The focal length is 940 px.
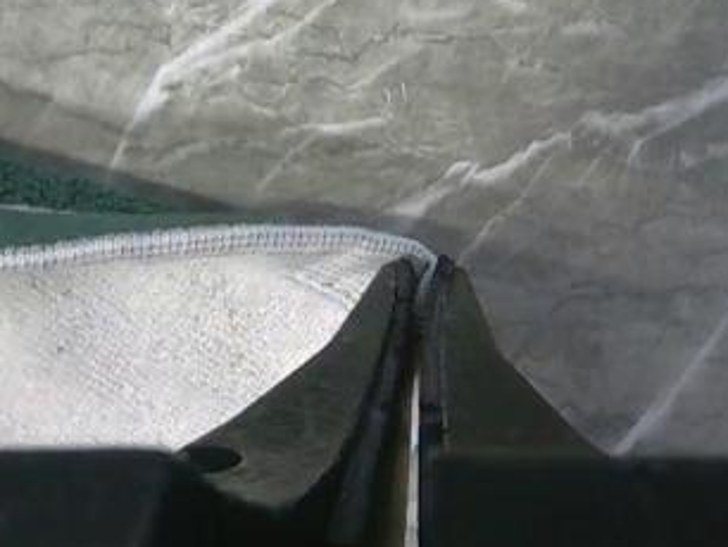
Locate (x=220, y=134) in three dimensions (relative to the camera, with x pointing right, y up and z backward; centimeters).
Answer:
(-2.5, 2.4, -16.4)

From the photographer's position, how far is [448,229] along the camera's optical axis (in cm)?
16.5

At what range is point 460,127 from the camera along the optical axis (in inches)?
6.29

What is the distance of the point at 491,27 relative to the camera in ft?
0.51

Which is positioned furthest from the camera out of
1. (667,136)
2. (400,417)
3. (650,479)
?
(667,136)

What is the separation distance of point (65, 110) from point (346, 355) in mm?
87

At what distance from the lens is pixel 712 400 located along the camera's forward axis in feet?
0.56

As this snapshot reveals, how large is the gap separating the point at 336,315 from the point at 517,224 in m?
0.04

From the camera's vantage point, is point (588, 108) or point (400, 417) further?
point (588, 108)

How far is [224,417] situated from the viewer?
176mm

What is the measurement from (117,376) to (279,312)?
0.105 ft

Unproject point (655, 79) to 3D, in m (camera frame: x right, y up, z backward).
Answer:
(0.050, 0.033, -0.154)

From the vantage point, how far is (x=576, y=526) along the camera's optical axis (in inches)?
1.28

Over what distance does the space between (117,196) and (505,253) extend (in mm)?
69

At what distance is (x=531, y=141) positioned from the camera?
15.9 cm

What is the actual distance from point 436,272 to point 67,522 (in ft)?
0.37

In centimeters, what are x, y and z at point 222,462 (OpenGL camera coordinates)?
(-1.1, -1.5, -7.7)

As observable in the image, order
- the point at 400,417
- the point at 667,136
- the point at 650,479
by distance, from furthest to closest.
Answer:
the point at 667,136, the point at 400,417, the point at 650,479

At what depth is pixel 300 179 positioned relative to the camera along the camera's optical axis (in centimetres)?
16.5

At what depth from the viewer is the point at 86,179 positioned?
0.555 ft

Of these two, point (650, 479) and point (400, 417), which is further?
point (400, 417)

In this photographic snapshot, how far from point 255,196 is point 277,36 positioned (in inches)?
1.11
